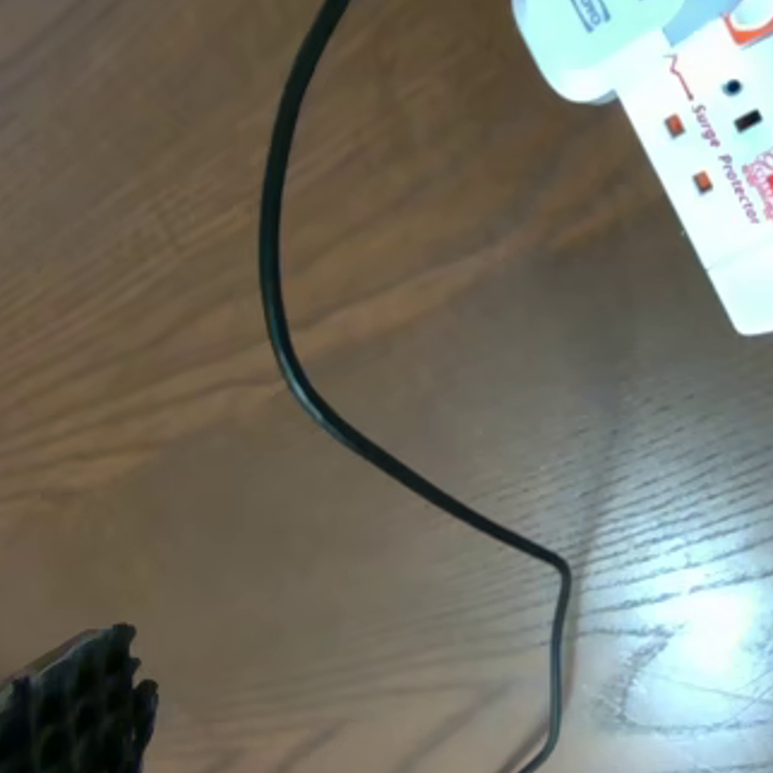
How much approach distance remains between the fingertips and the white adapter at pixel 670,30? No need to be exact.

19 centimeters

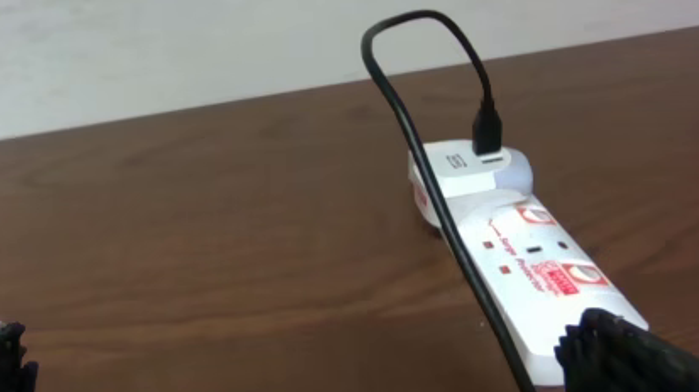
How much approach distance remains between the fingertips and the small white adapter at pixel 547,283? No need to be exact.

17 centimeters

